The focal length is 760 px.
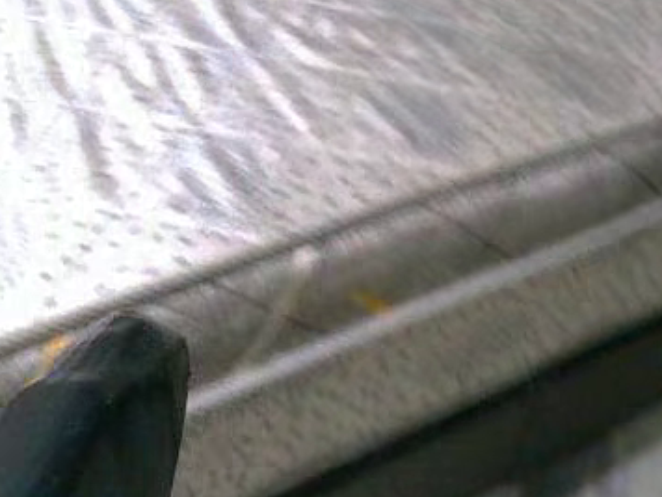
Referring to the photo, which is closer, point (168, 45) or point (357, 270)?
point (357, 270)

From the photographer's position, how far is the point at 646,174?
521 millimetres

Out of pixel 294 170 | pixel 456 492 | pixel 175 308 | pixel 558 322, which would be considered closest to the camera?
pixel 175 308

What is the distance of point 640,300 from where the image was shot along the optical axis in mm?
615

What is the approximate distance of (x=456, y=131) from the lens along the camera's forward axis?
1.638ft

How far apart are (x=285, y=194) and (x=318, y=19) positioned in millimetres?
212

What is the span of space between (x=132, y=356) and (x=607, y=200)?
1.567 feet

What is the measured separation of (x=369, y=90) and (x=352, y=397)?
0.691 ft

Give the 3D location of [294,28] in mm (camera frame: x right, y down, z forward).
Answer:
(-26, -165, 594)

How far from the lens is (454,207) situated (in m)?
0.466

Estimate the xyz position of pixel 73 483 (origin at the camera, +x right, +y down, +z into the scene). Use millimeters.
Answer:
(-22, 20, 64)

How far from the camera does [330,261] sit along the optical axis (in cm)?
44.0

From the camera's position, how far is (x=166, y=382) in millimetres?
90

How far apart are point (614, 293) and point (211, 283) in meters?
0.335

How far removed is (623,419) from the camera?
2.686ft

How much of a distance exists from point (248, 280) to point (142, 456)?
34.3cm

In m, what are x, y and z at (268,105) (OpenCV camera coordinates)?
(-0.041, -0.094, 0.519)

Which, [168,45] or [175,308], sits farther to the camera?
[168,45]

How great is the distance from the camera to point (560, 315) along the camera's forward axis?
0.565 m

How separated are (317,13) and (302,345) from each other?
291 mm

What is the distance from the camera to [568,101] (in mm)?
528

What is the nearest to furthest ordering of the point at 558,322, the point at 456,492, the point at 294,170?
the point at 294,170, the point at 558,322, the point at 456,492
